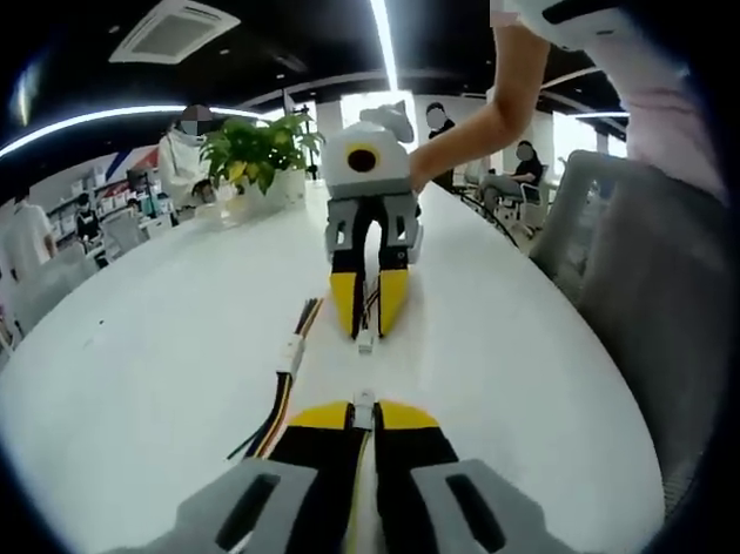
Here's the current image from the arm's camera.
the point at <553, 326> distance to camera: 165 mm
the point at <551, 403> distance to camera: 105 mm
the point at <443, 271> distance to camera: 268 mm
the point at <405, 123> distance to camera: 187 mm
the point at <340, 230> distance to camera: 216 mm
